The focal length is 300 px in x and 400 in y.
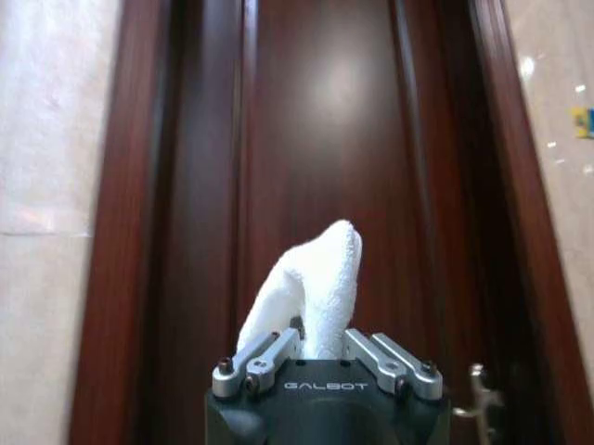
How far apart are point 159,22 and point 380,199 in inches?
20.61

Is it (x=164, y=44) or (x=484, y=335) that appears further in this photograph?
(x=484, y=335)

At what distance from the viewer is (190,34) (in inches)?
27.69

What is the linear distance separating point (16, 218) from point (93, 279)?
0.152 meters

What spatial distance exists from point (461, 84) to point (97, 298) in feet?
2.741

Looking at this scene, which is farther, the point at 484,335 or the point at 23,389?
the point at 484,335

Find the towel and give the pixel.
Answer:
(310,290)

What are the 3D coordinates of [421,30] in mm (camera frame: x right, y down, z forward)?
(337, -407, 839)

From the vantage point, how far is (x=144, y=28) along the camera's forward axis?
0.555 meters

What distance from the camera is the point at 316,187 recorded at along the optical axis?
0.674 metres

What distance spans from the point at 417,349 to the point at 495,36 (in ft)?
1.850

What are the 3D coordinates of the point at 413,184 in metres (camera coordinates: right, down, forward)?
(0.271, -0.073, 0.726)

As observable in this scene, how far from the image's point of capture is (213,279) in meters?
0.585

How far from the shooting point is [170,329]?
54.7 cm

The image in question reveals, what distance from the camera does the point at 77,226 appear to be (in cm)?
47.8

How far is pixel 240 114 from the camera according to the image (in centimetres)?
68.0

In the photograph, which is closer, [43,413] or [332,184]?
[43,413]

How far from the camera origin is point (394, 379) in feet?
0.401
